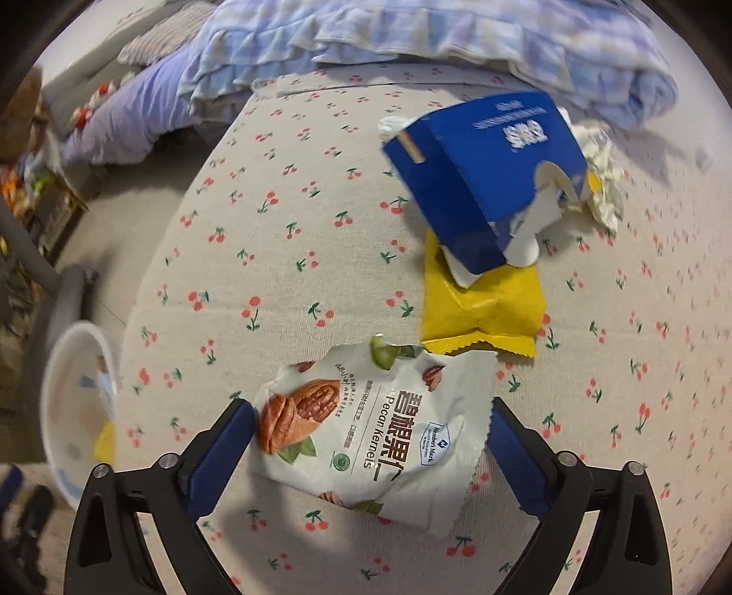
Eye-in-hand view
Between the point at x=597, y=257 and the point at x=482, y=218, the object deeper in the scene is the point at x=597, y=257.
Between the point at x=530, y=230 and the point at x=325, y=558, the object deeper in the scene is the point at x=530, y=230.
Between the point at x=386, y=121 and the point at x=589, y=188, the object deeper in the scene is the point at x=386, y=121.
